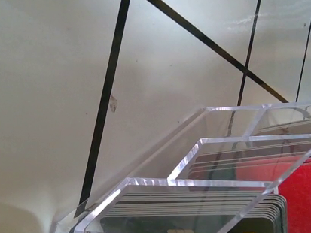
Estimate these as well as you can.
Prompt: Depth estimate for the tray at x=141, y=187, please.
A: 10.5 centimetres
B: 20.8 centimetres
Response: A

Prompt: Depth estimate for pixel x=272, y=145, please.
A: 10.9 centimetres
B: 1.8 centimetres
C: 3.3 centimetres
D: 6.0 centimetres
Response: A

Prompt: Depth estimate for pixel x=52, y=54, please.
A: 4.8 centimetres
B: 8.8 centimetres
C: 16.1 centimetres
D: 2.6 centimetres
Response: B

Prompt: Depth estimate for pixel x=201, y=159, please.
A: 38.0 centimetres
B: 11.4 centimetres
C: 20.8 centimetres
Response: B

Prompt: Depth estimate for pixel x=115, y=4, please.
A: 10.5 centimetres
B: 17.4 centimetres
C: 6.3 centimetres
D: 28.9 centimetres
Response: A

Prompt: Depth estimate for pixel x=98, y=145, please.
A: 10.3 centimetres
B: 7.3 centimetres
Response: A

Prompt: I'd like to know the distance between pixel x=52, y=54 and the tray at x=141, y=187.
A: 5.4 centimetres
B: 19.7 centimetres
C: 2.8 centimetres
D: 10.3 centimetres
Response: A

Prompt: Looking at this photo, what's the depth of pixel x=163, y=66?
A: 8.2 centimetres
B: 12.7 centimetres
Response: B

